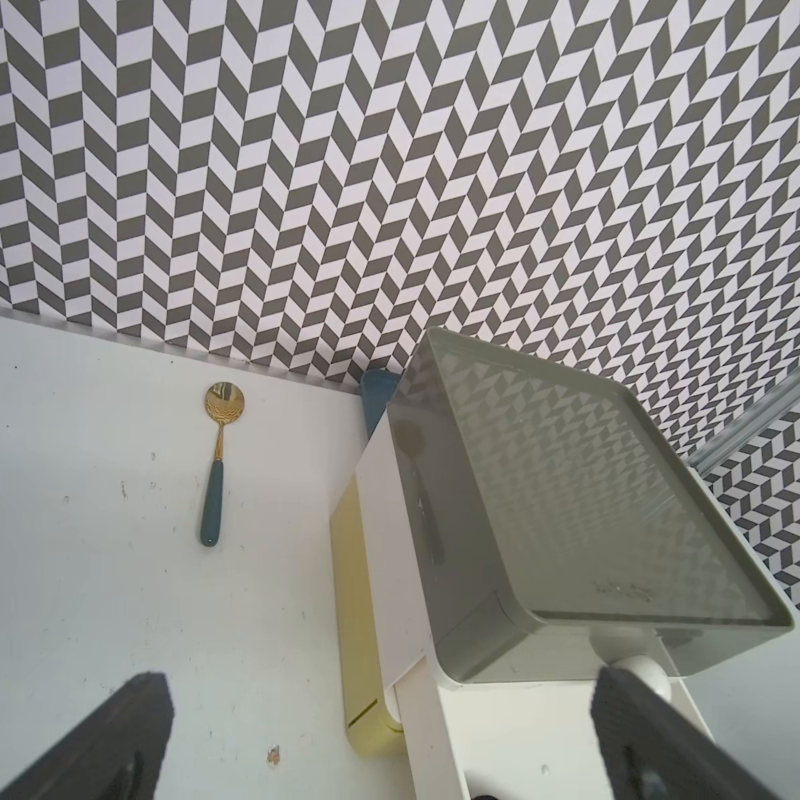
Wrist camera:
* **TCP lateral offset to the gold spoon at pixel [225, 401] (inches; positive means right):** -5.7
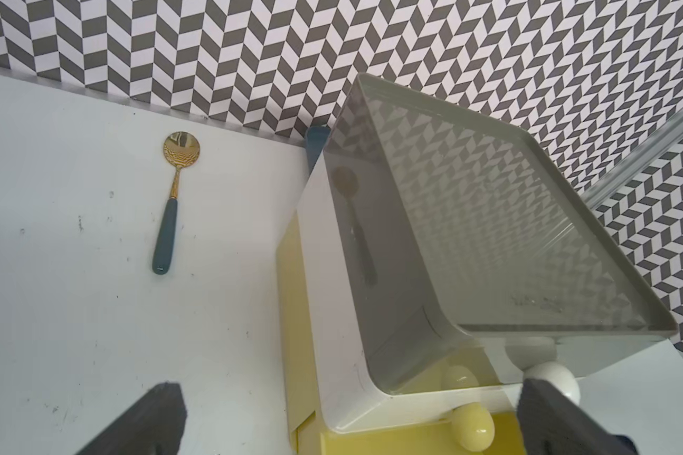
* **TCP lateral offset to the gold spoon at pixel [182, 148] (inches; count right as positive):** -7.3
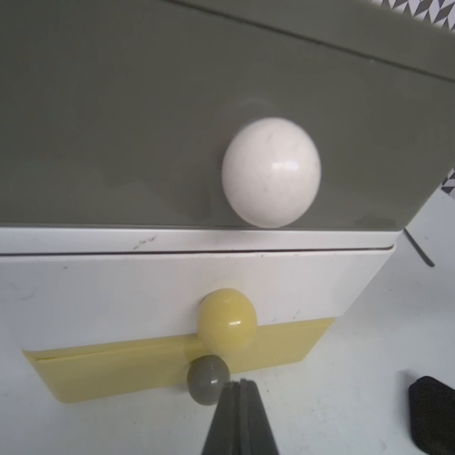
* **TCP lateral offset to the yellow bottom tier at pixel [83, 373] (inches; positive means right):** -3.4
